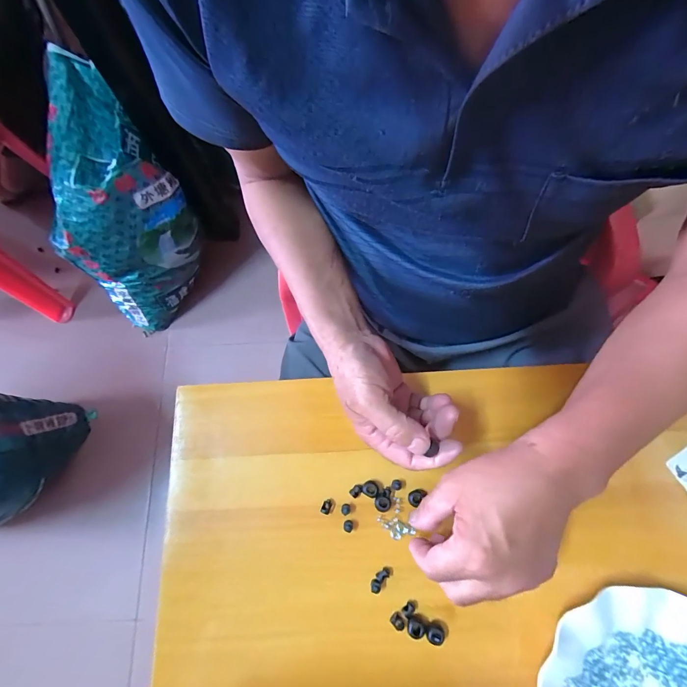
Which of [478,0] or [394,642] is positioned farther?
[394,642]

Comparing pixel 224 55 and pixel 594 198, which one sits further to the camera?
pixel 594 198

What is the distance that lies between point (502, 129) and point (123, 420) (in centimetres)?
101.7

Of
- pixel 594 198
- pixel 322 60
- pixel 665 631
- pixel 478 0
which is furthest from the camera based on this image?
pixel 665 631

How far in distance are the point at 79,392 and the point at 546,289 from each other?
45.54 inches

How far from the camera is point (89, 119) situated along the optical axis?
65.0 centimetres

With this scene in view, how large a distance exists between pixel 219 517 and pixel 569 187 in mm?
385

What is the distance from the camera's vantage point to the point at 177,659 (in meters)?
0.30

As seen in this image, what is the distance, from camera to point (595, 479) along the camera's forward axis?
0.24 m

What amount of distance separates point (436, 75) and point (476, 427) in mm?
293

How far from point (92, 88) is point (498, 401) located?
2.965 feet

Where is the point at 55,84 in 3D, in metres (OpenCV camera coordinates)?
(-0.521, -0.469, 0.631)

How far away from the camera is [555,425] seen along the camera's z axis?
252 millimetres

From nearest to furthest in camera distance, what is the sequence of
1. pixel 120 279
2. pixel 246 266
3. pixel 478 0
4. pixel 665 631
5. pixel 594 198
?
pixel 478 0, pixel 594 198, pixel 665 631, pixel 120 279, pixel 246 266

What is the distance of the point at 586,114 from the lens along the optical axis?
18.4 cm

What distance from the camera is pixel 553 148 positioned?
201 mm

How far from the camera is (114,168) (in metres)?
0.60

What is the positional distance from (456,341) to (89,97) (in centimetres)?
81.0

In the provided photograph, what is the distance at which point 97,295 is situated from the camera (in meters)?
1.01

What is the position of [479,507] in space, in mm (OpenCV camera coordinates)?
(95, 115, 243)

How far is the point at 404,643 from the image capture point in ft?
0.97

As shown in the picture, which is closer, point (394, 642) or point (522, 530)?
point (522, 530)

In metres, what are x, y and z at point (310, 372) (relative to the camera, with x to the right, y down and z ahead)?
(-0.041, 0.037, 0.440)
